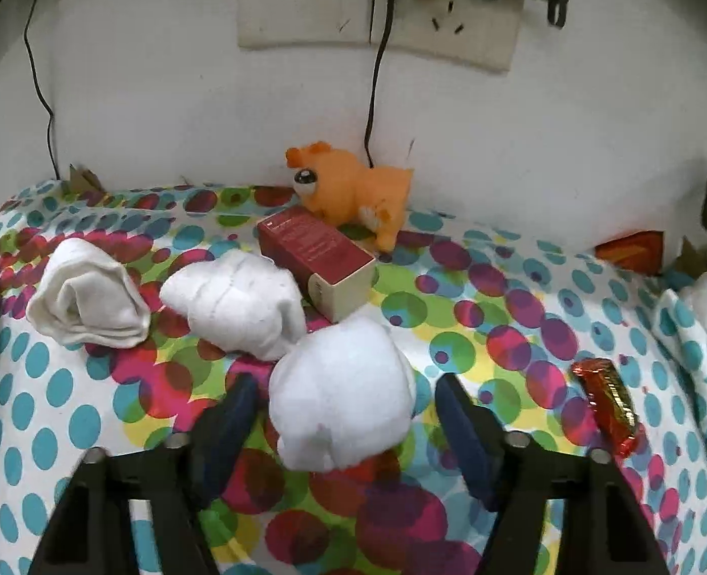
From the lens, pixel (310,495) is about 4 inches away.
The depth of pixel (452,321) is 6 inches.
The straight-line distance between pixel (256,188) and pixel (452,321) is 7 inches.
Measured from the camera, pixel (290,528) is 3 inches away.
From where the picture was taken, pixel (166,103) is about 7 inches away.
Checking pixel (560,474) against pixel (256,188), the one with less depth is pixel (560,474).
The z-distance from the camera to pixel (589,216) is 8 inches.
Measured in 3D, the distance from pixel (560,474) to pixel (310,495) is 3 inches.
